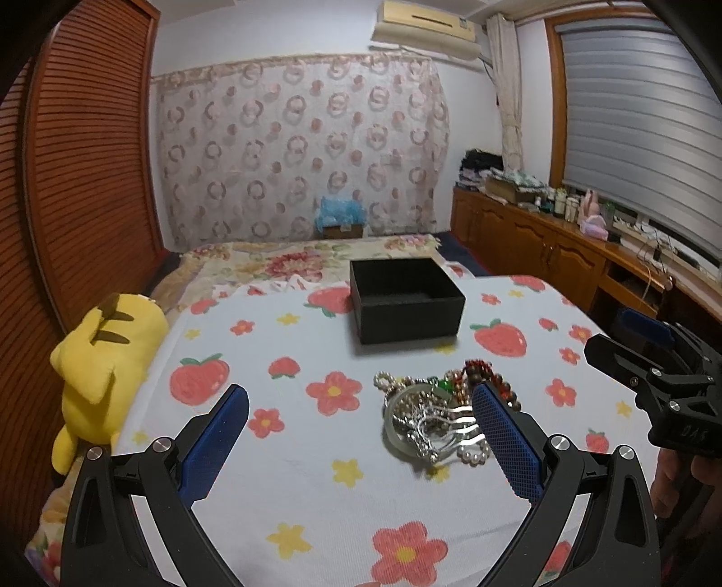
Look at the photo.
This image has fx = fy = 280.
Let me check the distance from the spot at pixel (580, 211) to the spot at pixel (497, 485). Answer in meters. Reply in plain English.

Looks like 1.770 m.

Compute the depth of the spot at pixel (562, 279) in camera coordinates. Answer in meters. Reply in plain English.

The camera is 1.214 m from the spot at pixel (562, 279).

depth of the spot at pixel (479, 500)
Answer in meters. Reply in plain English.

0.166 m, roughly.

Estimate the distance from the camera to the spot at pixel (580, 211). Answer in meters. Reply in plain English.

The spot at pixel (580, 211) sits about 1.224 m away.

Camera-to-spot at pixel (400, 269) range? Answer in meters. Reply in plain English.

Estimated at 0.420 m.

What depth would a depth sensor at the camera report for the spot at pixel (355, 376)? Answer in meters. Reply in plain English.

Around 0.290 m.

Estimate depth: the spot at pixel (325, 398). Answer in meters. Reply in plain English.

That's 0.265 m.

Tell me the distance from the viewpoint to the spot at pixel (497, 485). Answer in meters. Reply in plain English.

Around 0.175 m.

